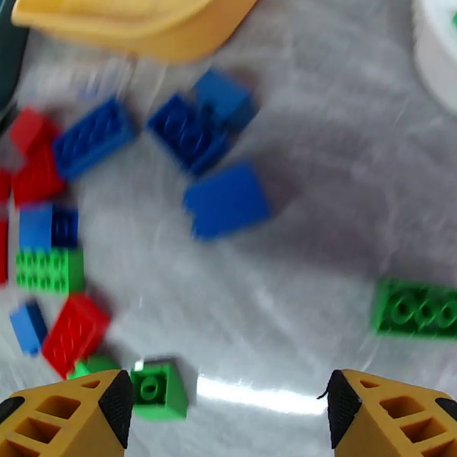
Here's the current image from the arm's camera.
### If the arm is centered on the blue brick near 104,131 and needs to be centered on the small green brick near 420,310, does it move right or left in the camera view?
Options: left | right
right

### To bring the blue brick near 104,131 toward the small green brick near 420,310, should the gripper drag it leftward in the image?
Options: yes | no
no

